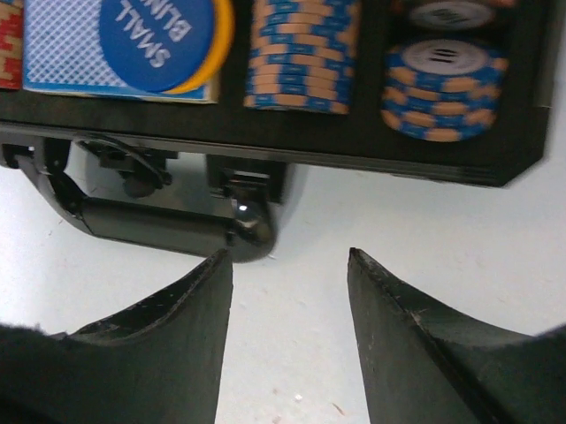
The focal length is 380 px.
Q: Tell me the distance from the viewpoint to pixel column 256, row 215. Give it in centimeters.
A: 17.3 centimeters
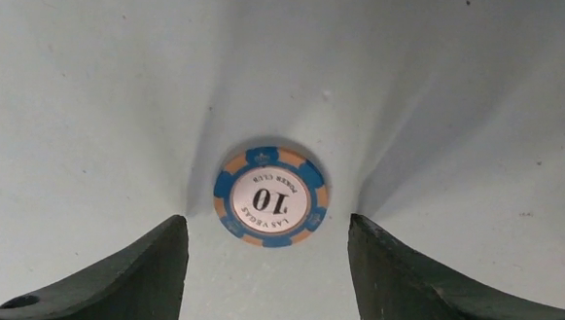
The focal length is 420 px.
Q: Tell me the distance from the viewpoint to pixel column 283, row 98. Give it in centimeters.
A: 13.2 centimeters
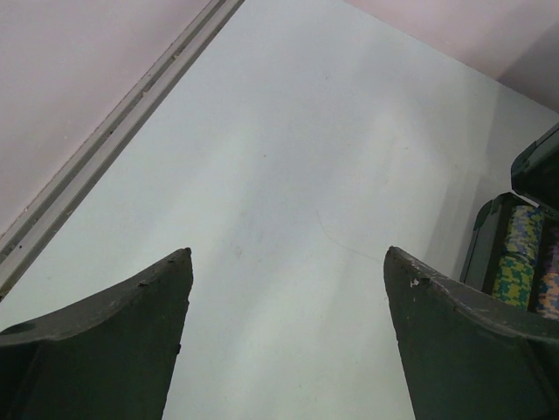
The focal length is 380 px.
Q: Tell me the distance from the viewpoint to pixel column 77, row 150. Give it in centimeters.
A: 44.2 centimeters
